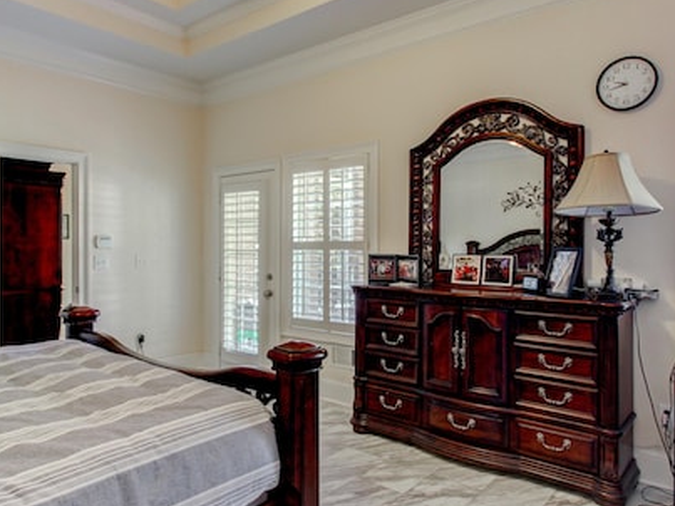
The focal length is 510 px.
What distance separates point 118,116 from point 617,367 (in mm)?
4484

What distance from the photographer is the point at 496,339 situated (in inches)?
116

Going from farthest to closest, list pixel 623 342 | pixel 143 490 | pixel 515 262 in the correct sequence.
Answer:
pixel 515 262 > pixel 623 342 > pixel 143 490

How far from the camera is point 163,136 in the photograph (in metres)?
5.14

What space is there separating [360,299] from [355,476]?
117cm

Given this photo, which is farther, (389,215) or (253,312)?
(253,312)

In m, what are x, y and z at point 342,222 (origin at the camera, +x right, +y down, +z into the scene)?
(0.04, -0.26, 4.26)

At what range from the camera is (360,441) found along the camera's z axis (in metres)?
3.44

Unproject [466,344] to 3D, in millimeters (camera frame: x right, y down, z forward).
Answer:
(765, 542, 3059)

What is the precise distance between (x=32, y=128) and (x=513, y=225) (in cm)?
384

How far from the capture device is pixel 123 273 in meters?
4.81

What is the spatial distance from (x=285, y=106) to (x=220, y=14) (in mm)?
939

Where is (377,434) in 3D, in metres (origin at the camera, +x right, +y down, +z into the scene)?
(0.27, 1.24, 3.50)

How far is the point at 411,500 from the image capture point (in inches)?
104

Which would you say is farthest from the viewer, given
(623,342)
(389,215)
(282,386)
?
(389,215)

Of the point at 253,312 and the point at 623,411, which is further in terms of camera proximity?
the point at 253,312

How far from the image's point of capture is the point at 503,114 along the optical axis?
337cm

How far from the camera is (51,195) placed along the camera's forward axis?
17.8 feet

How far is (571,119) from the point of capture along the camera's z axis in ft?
10.4

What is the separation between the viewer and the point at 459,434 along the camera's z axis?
3088 mm

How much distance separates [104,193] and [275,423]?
3.56m

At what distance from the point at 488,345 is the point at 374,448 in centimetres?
102

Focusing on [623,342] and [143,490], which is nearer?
[143,490]
